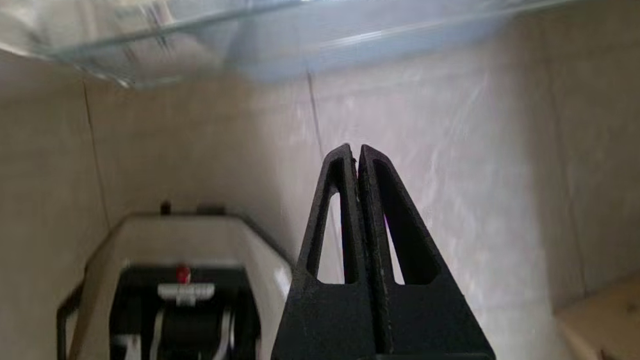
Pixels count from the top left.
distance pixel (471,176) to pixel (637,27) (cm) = 56
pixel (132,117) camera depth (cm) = 116
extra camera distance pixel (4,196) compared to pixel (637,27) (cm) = 17
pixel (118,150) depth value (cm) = 116
